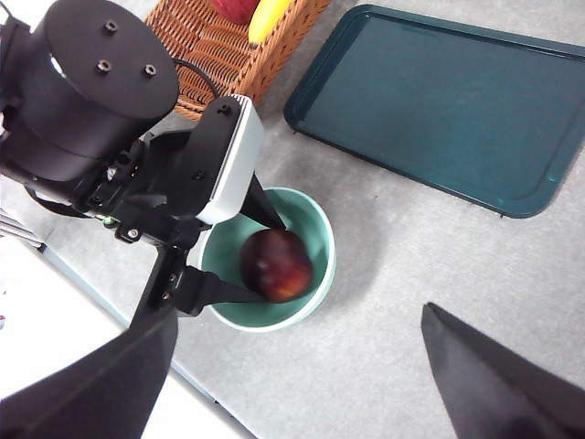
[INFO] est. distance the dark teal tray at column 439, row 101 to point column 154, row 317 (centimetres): 35
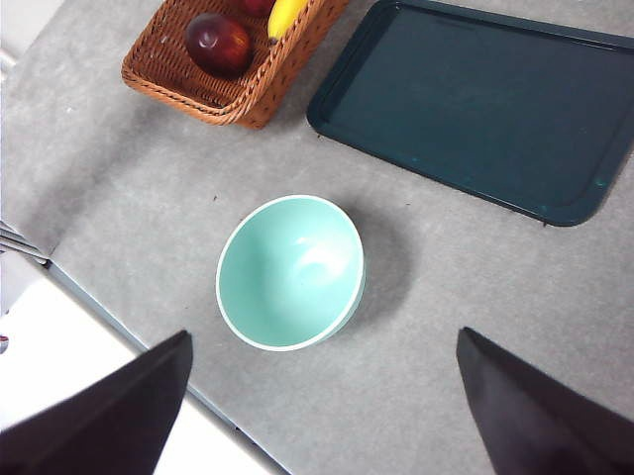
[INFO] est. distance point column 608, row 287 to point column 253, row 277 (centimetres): 26
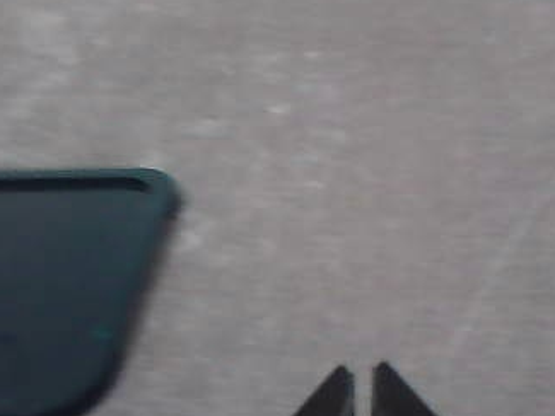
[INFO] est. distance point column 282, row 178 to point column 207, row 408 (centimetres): 15
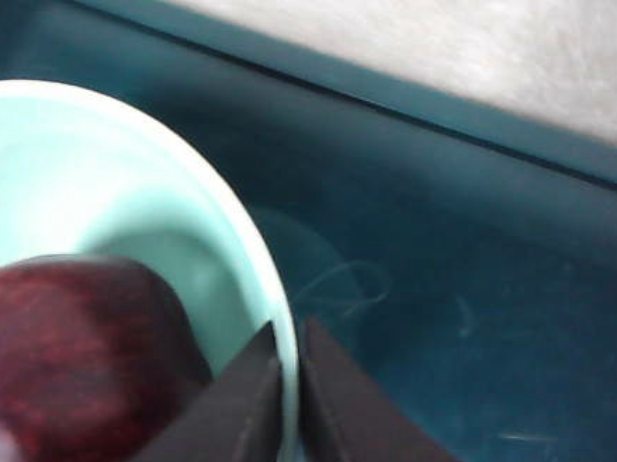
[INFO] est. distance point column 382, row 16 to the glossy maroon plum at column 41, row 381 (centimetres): 15
